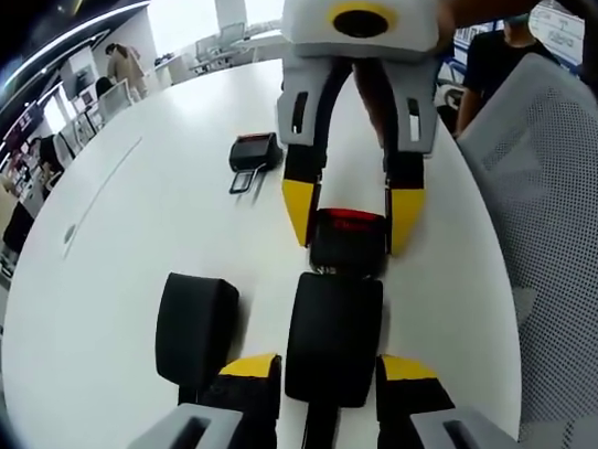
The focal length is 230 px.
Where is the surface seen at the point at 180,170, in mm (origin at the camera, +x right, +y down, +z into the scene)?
(-155, -72, 271)

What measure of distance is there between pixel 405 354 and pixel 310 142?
15.2 cm

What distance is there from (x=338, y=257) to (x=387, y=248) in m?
0.041

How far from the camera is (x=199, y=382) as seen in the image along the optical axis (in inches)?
4.38

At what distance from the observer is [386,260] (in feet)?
0.540

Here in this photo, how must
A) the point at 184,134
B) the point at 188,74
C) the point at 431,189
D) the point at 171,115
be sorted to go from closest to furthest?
the point at 431,189
the point at 184,134
the point at 171,115
the point at 188,74

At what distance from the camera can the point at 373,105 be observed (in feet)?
0.496

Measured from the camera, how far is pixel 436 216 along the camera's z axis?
0.182 meters

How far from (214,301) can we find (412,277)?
0.137 meters

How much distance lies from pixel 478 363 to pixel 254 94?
0.500 metres

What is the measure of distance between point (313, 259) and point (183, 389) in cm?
13.1

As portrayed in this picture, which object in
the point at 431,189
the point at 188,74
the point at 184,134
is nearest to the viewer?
the point at 431,189

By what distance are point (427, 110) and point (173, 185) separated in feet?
0.879

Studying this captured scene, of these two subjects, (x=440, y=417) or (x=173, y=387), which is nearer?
(x=440, y=417)

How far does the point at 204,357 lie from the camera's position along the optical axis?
0.116 m

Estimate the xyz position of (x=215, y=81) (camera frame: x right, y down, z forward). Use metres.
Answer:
(-0.239, -0.397, 0.532)

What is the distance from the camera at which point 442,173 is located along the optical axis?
21.5 centimetres

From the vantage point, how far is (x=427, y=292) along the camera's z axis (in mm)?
145

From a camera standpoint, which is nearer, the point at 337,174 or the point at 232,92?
the point at 337,174

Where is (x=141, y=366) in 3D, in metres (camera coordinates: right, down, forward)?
(-0.134, 0.110, 0.134)

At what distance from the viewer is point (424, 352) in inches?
4.76

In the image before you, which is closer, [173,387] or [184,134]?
[173,387]

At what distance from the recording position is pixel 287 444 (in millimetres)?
97
